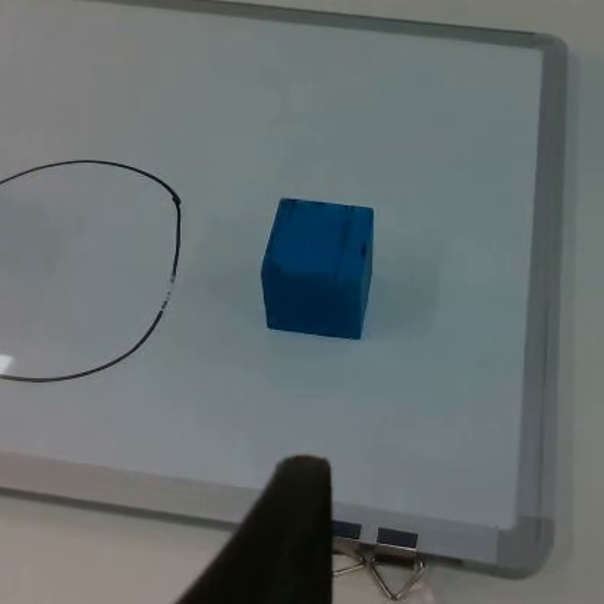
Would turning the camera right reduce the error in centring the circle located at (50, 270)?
no
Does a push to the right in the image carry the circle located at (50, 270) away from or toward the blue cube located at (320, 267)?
toward
